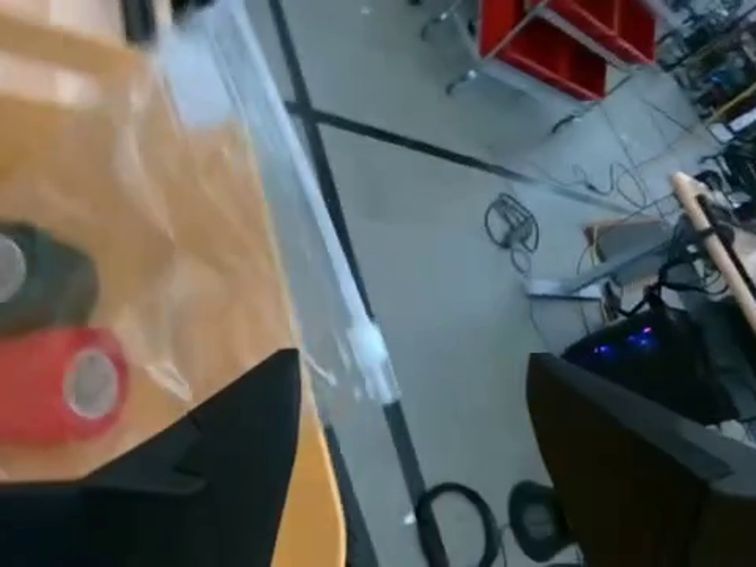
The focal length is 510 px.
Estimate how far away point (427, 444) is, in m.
1.583
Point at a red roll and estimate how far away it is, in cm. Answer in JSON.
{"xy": [44, 385], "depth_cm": 21.9}
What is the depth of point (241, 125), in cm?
24.7
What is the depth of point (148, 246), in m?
0.253
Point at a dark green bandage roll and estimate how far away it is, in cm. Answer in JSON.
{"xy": [16, 281], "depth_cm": 21.6}
